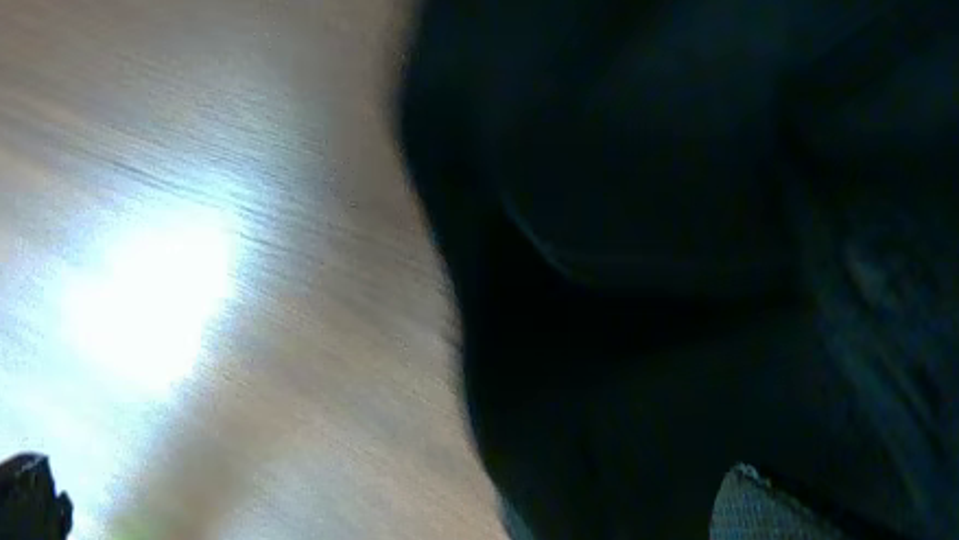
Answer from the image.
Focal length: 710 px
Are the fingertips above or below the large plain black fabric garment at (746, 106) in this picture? below
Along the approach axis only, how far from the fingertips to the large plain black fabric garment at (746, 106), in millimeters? 116 millimetres
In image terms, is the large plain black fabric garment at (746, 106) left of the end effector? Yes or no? no
